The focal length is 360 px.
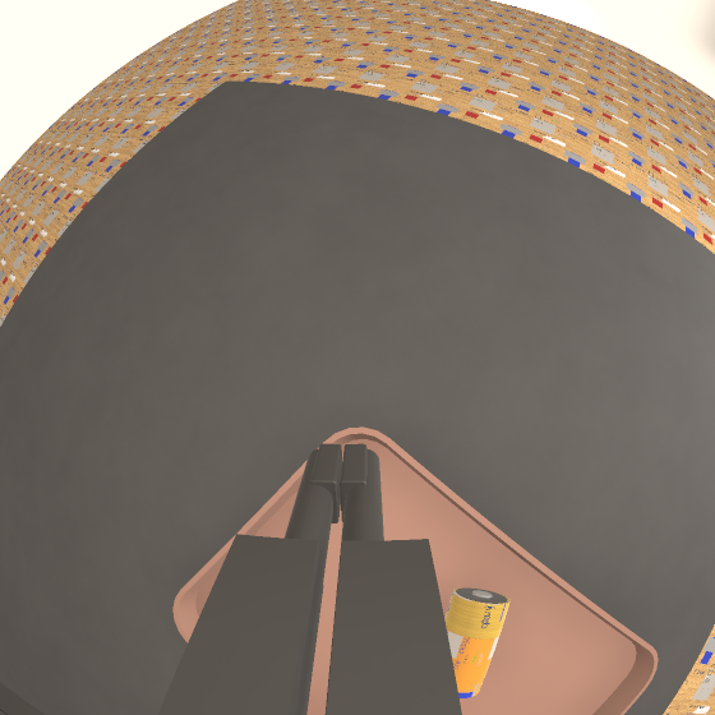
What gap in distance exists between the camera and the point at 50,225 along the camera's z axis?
4.754 ft

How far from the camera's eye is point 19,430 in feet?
0.79

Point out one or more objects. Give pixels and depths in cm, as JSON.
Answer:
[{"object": "battery", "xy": [474, 635], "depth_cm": 13.8}]

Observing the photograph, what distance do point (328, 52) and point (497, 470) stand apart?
2.58 m

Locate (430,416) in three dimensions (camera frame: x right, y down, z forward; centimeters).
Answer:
(4.5, 3.7, 21.7)

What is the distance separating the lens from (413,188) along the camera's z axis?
286 millimetres

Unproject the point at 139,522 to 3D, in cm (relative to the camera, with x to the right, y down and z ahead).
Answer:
(-15.6, 11.8, 20.6)

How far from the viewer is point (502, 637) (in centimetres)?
15.9

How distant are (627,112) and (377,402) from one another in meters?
2.50

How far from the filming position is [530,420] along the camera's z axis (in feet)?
0.69

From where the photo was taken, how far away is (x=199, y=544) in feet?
0.65

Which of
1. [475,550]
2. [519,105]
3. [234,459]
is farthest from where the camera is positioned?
[519,105]

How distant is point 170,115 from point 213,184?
213.9cm

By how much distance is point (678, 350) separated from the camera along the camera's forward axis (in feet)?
0.69

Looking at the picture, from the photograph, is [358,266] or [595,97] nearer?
[358,266]

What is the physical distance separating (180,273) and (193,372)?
0.10 metres

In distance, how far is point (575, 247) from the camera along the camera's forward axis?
25.2 cm

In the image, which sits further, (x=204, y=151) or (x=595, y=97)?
(x=595, y=97)
